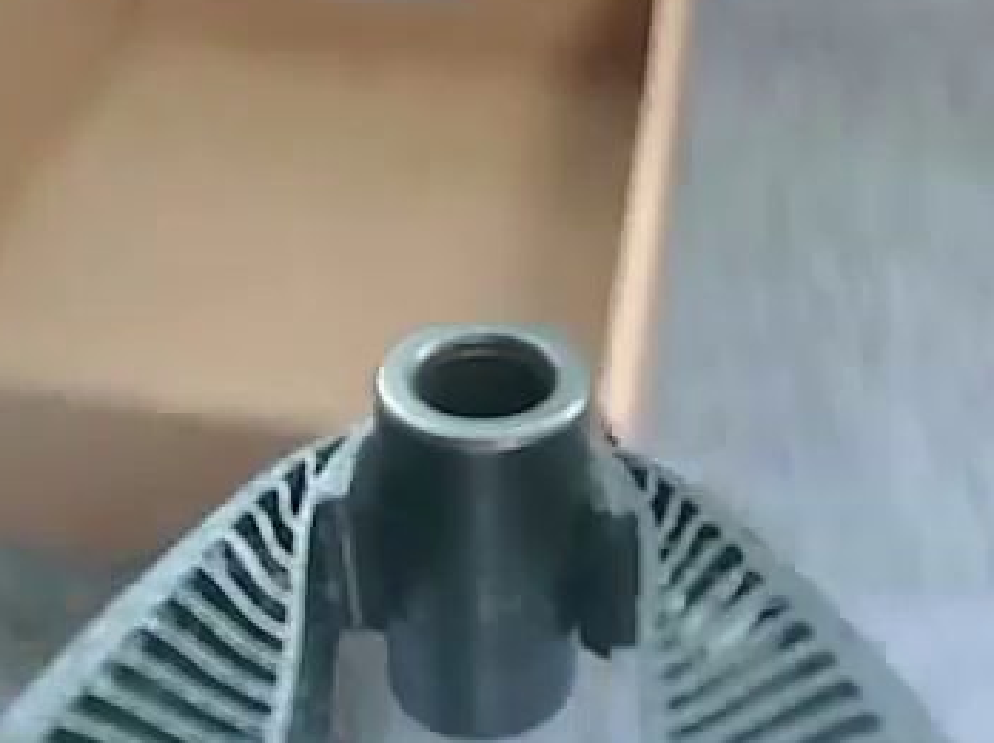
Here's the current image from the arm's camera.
Input: Give me the longest visible dimension of the black sleeve.
a) 0.5 inches
b) 0.8 inches
c) 1.5 inches
Output: c
Input: Tell me the width of the black sleeve in the real world.
Output: 0.9 inches.
